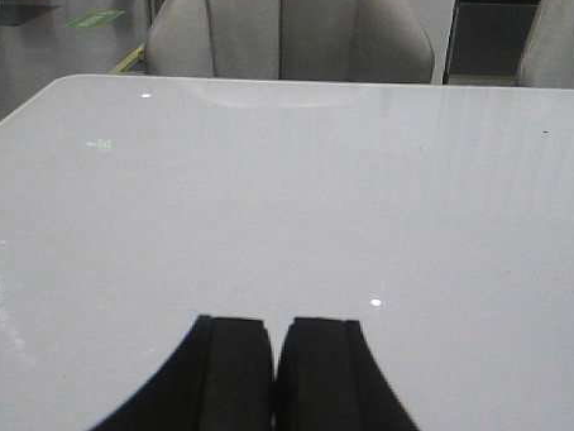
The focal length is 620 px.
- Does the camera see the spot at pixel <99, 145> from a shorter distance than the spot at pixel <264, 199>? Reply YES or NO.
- NO
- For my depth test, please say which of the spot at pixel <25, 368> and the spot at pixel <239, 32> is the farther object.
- the spot at pixel <239, 32>
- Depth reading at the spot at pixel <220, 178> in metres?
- 0.583 m
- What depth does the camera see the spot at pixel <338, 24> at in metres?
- 1.092 m
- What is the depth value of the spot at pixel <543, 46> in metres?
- 0.956 m
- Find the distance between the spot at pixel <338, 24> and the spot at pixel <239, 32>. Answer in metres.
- 0.173 m
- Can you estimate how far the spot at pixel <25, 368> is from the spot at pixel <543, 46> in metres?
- 0.879 m
